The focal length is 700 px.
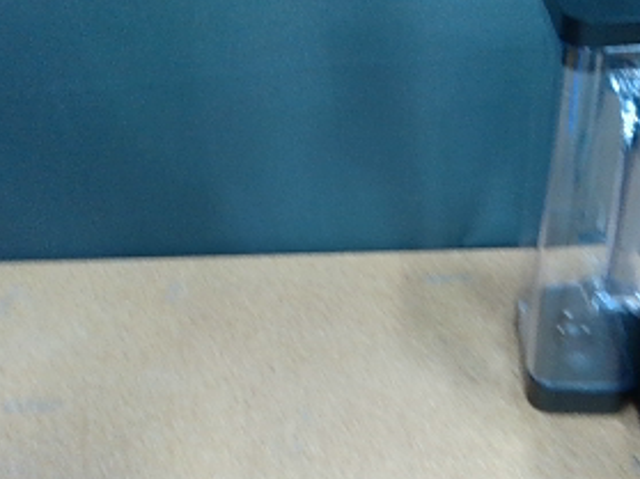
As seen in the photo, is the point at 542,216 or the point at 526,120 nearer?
the point at 542,216

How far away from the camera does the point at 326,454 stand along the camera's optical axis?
521 mm

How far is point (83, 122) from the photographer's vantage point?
67.7 cm

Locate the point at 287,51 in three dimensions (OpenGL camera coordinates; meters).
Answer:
(-0.028, 0.166, -0.620)

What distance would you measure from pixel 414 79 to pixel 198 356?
31.0cm

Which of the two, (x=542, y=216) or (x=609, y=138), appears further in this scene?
(x=542, y=216)

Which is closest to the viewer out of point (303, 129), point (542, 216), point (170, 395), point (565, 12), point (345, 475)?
point (565, 12)

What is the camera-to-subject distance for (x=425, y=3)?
58.7 centimetres

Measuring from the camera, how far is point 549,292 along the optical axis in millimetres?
464

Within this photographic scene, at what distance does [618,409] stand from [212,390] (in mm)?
316

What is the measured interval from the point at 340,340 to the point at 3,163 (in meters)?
0.38

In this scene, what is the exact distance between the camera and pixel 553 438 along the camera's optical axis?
0.51 m

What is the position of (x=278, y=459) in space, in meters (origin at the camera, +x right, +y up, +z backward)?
(-0.030, -0.162, -0.522)

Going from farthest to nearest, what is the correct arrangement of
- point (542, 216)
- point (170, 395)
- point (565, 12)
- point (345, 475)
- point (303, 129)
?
1. point (303, 129)
2. point (170, 395)
3. point (345, 475)
4. point (542, 216)
5. point (565, 12)

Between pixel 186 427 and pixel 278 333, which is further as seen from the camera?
pixel 278 333

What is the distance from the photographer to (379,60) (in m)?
0.62

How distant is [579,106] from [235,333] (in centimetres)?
37.4

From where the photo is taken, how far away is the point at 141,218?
730mm

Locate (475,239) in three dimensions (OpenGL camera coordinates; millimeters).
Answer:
(158, 0, -706)

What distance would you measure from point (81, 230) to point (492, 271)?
0.42 metres

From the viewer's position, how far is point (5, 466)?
545mm

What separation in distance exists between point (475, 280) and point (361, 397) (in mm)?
176

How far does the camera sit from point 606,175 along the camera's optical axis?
0.38m
